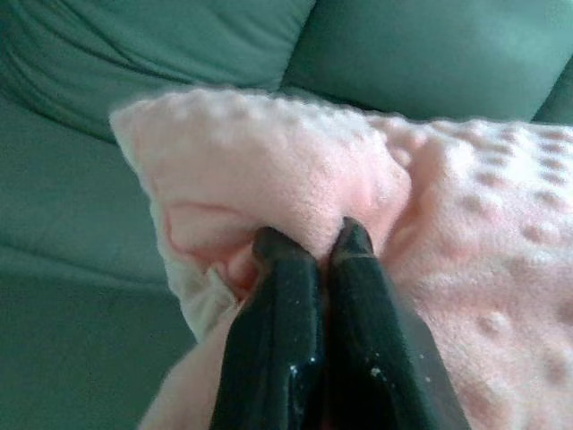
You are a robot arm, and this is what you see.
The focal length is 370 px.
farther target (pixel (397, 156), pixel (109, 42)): pixel (109, 42)
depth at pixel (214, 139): 12 cm
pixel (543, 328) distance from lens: 9 cm
